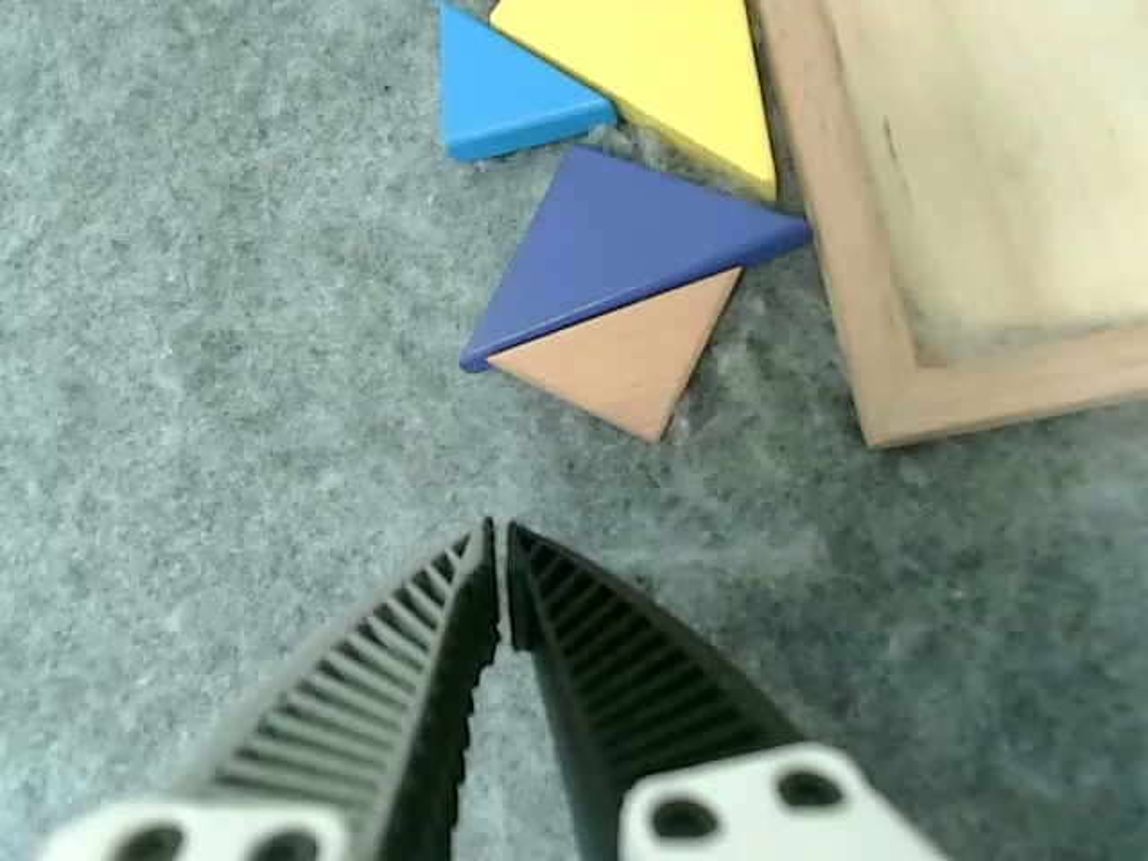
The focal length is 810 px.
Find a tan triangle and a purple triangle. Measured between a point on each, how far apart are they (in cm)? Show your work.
Tan triangle: pixel (626, 359), depth ≈ 14.1 cm
Purple triangle: pixel (619, 243), depth ≈ 14.4 cm
Gap across the image ≈ 2.1 cm
Depth gap = 14.4 − 14.1 = 0.3 cm
Total distance = √(gap across the image² + depth gap²) = √(2.1² + 0.3²) = 2.1 cm
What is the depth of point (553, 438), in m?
0.152
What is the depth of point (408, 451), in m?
0.160
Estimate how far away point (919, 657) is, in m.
0.129
